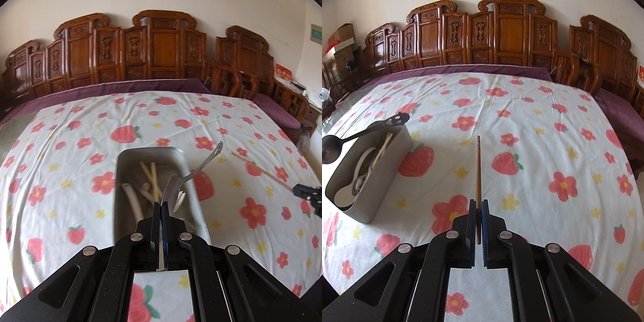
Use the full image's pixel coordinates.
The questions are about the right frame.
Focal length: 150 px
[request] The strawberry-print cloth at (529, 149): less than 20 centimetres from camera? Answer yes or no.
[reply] No.
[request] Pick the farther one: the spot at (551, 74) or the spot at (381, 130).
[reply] The spot at (551, 74).
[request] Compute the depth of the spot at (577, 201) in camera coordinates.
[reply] 20.7 centimetres.
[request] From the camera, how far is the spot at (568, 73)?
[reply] 56.7 centimetres.
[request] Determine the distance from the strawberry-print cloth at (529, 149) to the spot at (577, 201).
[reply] 13.3 centimetres.
